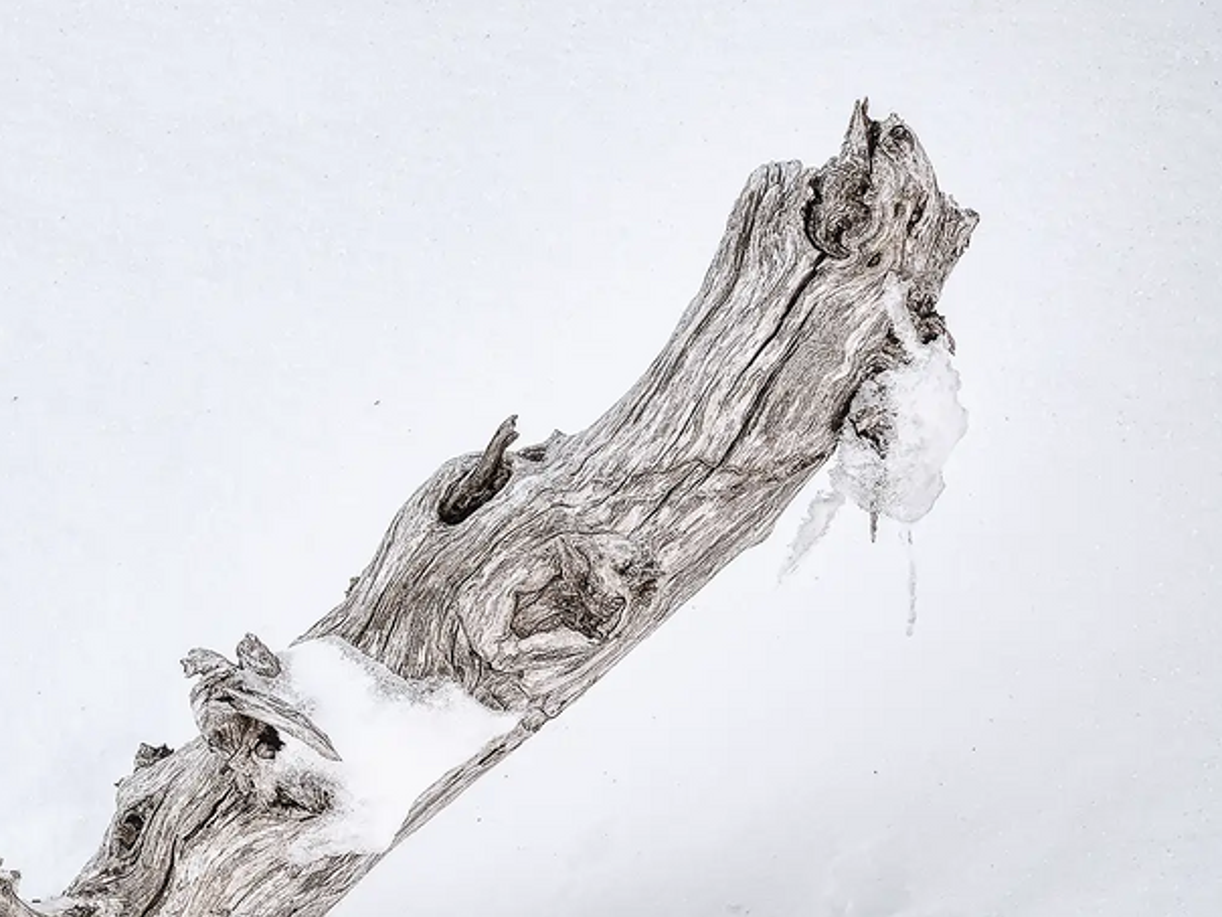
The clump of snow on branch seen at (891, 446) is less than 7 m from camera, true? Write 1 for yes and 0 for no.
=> 1
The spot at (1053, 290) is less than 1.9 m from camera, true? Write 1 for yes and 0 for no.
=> 0
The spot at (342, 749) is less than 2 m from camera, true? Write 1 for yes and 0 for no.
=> 0
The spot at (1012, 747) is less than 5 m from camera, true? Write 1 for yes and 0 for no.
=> 1
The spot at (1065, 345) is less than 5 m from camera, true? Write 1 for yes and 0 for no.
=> 1
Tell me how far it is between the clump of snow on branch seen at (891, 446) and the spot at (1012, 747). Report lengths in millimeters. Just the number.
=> 483
